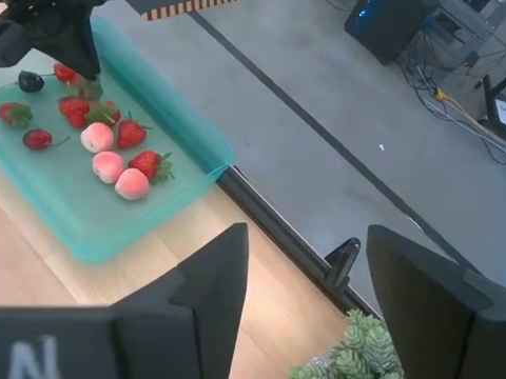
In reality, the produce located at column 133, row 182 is 3.2cm wide.
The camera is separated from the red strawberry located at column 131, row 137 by 39.2cm.
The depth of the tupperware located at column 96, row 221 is 34.8cm.
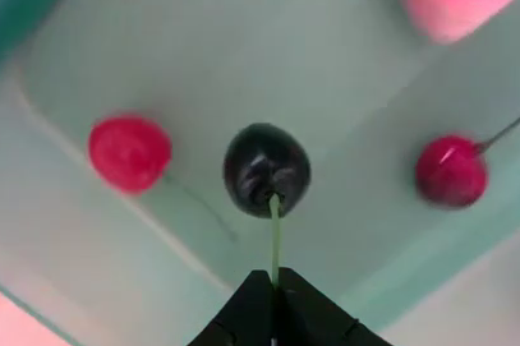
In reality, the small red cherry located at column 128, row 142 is 2.5cm wide.
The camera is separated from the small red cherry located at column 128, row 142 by 12.4cm.
